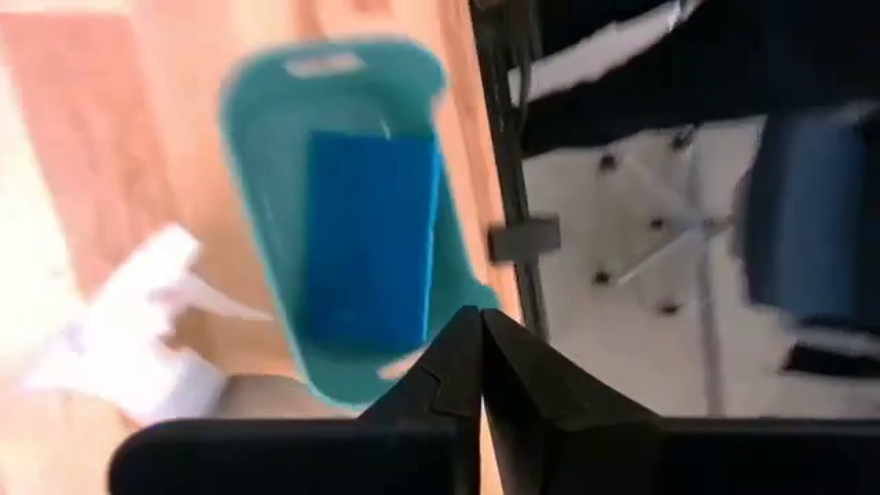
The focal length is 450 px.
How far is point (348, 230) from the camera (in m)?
0.23
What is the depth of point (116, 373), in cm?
16.2
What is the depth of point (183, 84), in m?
0.21
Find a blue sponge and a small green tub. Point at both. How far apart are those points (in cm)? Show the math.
Blue sponge: at (367, 235), depth ~ 23.0 cm
Small green tub: at (248, 179), depth ~ 22.2 cm
Difference in the image plane ~ 6.5 cm
Depth difference = 23.0 - 22.2 = 0.8 cm
Distance = sqrt(difference in the image plane**2 + depth difference**2) = sqrt(6.5**2 + 0.8**2) = 6.5 cm
